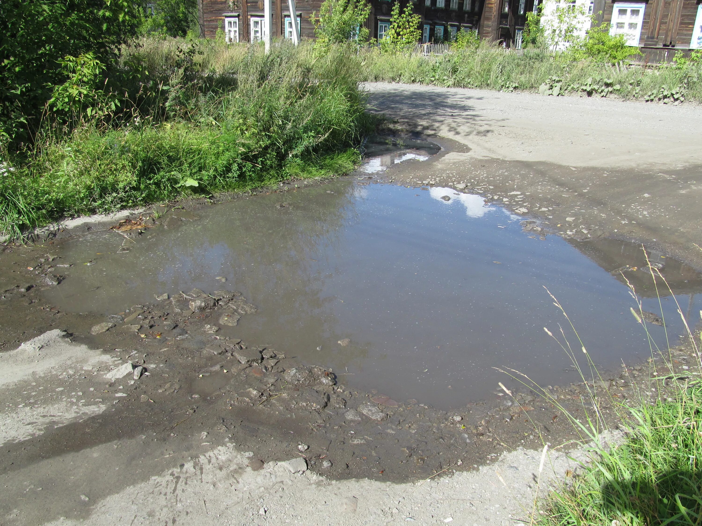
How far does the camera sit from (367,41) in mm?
26109

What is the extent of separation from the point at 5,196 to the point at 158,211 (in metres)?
1.45

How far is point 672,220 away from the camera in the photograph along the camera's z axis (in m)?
5.50

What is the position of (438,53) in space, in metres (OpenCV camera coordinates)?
(4.18, -9.96, 24.77)

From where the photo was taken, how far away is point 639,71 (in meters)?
14.1

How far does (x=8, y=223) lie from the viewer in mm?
5066

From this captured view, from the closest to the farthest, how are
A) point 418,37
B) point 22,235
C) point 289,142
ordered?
point 22,235
point 289,142
point 418,37

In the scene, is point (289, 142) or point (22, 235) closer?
point (22, 235)

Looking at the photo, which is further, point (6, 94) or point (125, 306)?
point (6, 94)

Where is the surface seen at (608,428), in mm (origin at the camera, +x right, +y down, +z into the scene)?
(1314, 844, 2650)

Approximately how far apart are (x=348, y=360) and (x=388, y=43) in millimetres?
20874

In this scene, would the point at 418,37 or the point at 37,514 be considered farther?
the point at 418,37

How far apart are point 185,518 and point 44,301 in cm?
258

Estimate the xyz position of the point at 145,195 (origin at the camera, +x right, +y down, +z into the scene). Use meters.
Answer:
(-2.37, -0.78, 6.00)

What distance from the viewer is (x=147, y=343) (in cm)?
346

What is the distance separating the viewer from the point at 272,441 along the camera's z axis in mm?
2605

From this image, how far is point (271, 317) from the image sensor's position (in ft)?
12.5

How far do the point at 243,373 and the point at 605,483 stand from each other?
2.00 m

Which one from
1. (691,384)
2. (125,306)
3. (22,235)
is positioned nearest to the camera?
(691,384)

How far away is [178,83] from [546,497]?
284 inches

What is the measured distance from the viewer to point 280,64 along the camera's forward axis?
28.6ft

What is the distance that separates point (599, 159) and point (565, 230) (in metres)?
3.02

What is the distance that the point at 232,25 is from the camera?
1198 inches
